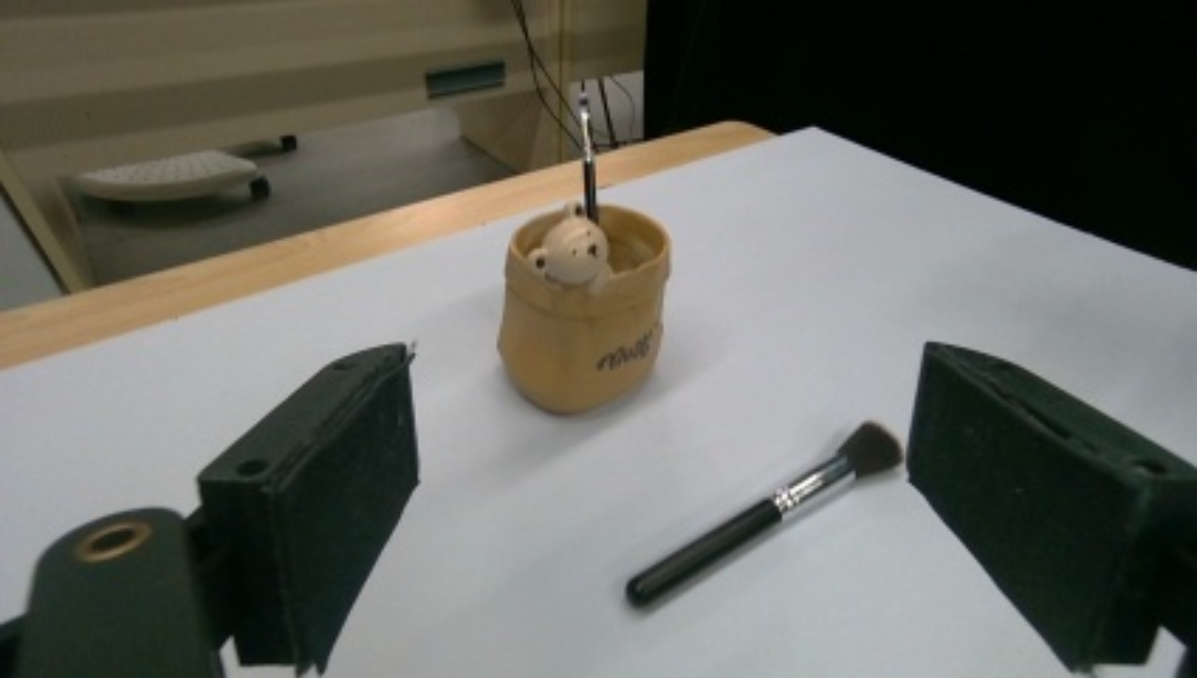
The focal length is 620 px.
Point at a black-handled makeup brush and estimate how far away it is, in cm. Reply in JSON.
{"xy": [870, 450], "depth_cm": 27.8}
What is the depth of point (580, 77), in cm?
169.0
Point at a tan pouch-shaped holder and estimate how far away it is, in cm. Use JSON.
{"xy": [580, 337], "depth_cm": 27.5}
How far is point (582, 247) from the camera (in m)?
0.242
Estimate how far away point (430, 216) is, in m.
0.498
